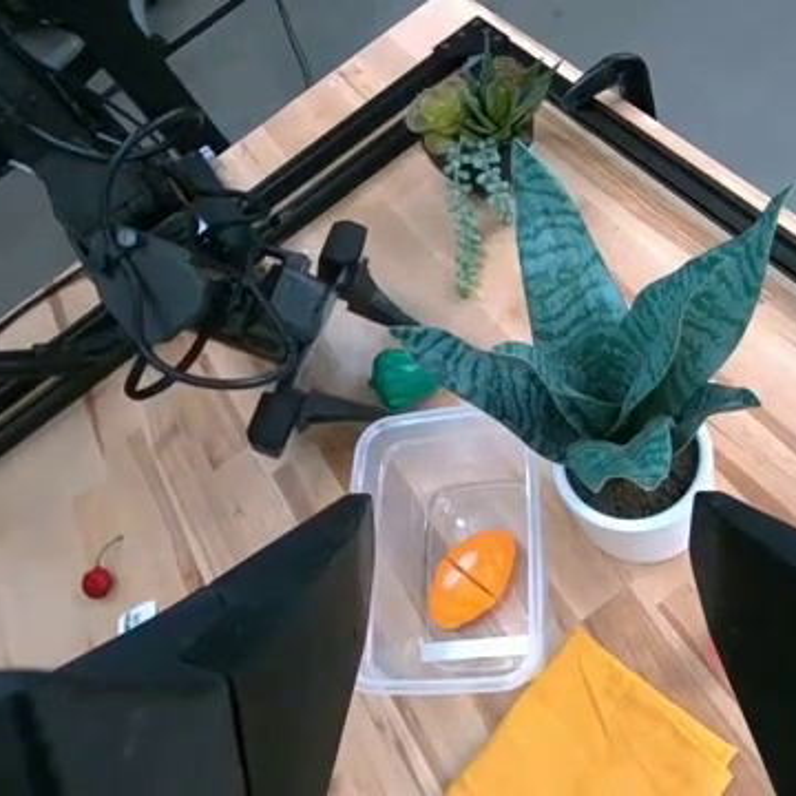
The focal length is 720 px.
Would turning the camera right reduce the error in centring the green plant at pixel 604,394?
yes
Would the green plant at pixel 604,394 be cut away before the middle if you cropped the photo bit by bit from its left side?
no
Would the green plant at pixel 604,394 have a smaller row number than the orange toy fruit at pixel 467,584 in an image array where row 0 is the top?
yes
